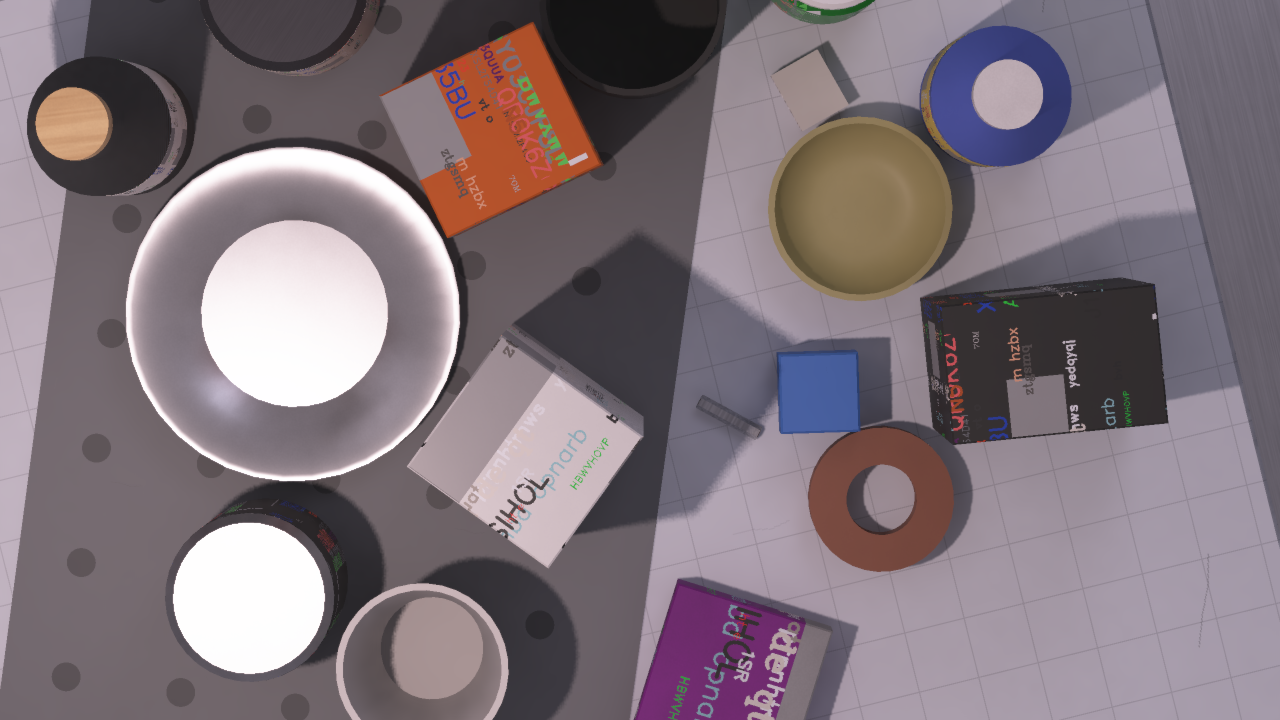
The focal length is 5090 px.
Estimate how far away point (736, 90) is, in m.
2.32
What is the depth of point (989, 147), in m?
2.21
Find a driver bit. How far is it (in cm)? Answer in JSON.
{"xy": [729, 417], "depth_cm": 232.1}
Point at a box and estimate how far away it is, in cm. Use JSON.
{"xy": [529, 445], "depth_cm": 214.1}
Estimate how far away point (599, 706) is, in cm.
233.1
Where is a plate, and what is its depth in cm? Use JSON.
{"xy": [292, 313], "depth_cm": 232.1}
